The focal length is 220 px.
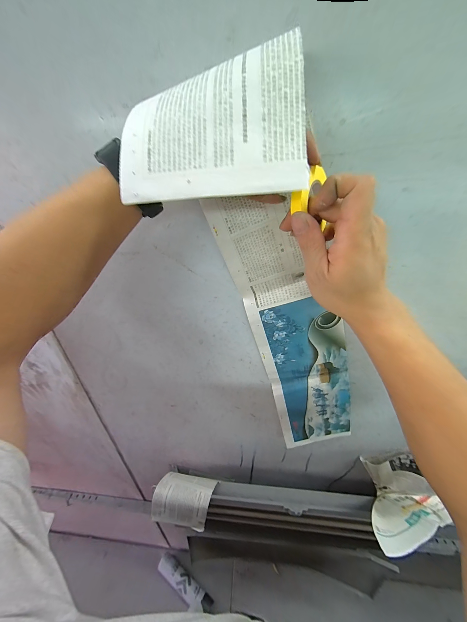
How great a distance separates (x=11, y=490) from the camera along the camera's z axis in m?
0.163

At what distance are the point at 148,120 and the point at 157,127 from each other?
0.011 meters

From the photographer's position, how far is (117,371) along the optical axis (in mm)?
440

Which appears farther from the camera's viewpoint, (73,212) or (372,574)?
(372,574)

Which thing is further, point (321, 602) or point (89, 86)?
point (321, 602)

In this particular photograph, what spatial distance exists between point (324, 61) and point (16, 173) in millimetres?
373

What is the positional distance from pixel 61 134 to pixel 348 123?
320mm

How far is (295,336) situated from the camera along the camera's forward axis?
1.137 ft

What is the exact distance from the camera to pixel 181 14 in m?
0.196

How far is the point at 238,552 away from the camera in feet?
2.536

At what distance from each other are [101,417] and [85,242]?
510mm

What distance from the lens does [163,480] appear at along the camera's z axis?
53.6 cm

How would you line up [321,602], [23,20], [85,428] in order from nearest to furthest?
1. [23,20]
2. [85,428]
3. [321,602]

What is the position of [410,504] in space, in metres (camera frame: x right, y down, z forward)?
(0.418, 0.457, 0.513)

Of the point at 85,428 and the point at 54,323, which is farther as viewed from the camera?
the point at 85,428

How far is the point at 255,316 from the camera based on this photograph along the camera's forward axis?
32.7 cm

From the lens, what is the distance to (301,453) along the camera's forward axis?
0.537 meters

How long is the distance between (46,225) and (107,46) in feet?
0.640

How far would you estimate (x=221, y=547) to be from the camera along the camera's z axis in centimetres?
75.1

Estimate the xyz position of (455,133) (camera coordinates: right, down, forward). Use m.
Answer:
(0.220, -0.177, 0.216)

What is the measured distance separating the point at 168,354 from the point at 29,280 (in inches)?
10.00

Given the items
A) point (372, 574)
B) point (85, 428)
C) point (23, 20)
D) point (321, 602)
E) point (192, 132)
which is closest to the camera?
point (192, 132)

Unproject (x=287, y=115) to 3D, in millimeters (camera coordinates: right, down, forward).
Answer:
(39, -141, 156)
